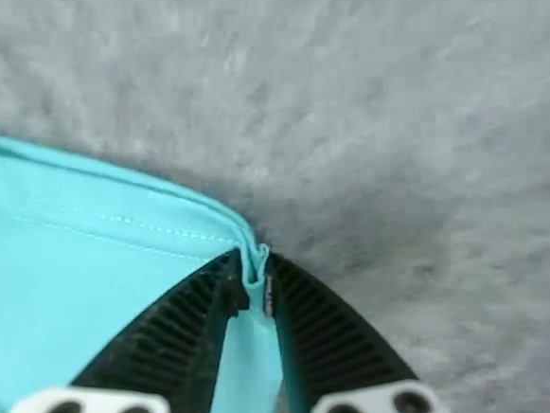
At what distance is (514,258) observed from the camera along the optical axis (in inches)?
5.30

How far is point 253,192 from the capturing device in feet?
0.42

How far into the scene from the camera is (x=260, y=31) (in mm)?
107

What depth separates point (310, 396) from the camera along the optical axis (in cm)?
8.1

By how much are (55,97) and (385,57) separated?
0.289 feet

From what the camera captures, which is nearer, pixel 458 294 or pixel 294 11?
pixel 294 11

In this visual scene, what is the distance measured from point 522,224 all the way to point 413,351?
59 mm

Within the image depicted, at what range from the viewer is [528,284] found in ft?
0.46

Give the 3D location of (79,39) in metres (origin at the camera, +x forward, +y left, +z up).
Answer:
(0.110, 0.049, 0.042)

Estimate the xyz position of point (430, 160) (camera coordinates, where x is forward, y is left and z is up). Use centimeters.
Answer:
(12.1, -4.4, 1.3)

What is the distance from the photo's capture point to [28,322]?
6.08 inches

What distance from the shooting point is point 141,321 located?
0.321 ft

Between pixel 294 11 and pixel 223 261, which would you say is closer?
pixel 294 11

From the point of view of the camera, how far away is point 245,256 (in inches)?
5.11

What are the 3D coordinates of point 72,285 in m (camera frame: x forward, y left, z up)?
(0.146, 0.068, -0.027)

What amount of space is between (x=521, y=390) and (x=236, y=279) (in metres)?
0.12

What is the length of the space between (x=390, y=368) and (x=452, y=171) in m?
0.06

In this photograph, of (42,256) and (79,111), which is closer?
(79,111)

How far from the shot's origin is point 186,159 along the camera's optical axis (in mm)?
124

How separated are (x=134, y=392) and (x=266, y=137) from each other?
0.07 meters

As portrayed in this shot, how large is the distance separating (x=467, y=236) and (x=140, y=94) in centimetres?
10.4
